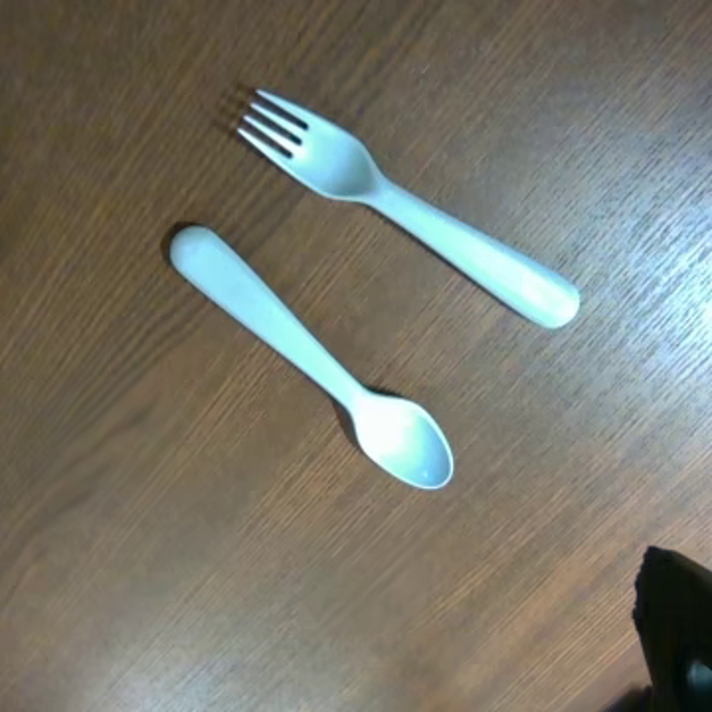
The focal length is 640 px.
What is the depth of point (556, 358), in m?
0.29
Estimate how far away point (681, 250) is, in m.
0.27
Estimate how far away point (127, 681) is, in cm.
34.9
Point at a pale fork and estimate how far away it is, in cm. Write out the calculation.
Location: (311, 147)
Edge pixels: (247, 111), (577, 308)
Size in the image = sqrt((577 - 247)^2 + (308 - 111)^2) = 384 px
Physical size: about 15.9 cm
Depth = focal length * physical size / size in the image = 640 * 15.9 / 384 = 26.5 cm
